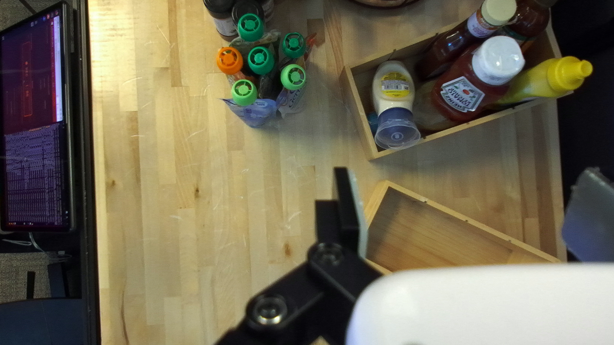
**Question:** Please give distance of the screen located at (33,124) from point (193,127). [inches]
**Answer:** About 10.7in.

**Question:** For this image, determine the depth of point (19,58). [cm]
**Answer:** About 67.1cm.

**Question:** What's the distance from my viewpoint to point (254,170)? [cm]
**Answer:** About 63.5cm.

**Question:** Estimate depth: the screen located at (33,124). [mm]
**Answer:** About 651mm.

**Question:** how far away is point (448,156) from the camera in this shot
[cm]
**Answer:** About 64.7cm.

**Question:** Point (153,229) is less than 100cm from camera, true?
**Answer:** Yes.

